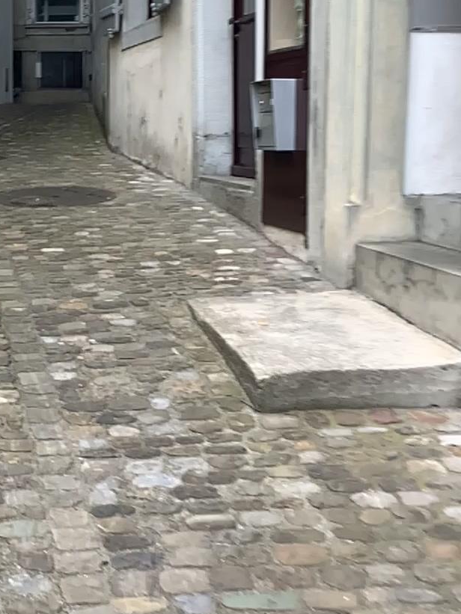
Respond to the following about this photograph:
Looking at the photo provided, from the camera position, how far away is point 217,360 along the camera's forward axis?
383 cm

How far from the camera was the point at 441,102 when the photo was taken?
4671 millimetres

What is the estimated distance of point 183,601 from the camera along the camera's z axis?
2493 mm

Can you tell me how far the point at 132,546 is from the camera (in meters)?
2.69

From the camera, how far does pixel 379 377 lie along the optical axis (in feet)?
11.7

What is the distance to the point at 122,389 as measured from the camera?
141 inches

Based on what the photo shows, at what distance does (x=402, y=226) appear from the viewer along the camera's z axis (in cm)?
464

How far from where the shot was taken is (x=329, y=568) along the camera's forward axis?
105 inches

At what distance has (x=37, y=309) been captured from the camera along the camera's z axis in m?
4.32
